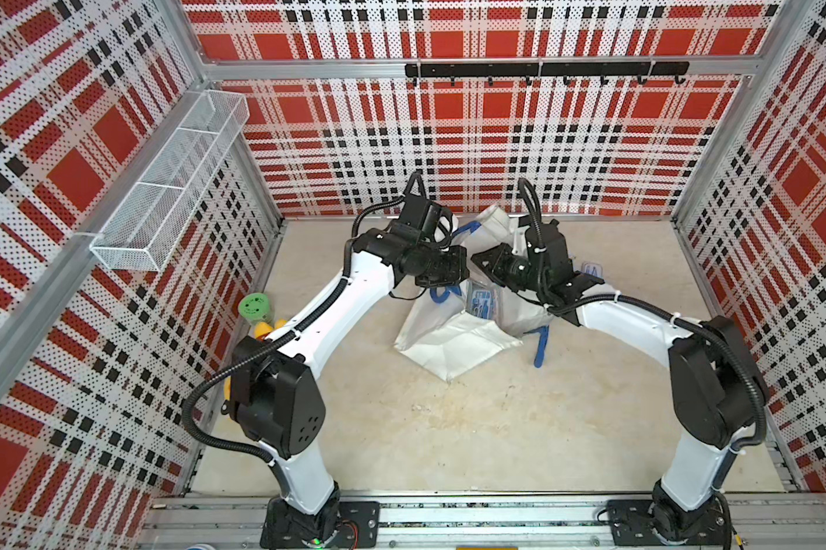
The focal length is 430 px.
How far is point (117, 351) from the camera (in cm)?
70.3
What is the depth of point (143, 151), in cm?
75.3
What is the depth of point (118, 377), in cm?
70.5
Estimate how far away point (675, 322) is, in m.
0.527
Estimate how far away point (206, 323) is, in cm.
94.6
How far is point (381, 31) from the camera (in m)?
0.871
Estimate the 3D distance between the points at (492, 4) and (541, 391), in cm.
78.9
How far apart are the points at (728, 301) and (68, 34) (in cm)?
138.5
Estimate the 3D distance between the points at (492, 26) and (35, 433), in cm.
99.0
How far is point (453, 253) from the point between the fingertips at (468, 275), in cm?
10.6
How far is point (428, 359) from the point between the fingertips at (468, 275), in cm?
20.5
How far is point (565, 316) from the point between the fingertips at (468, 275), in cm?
22.6
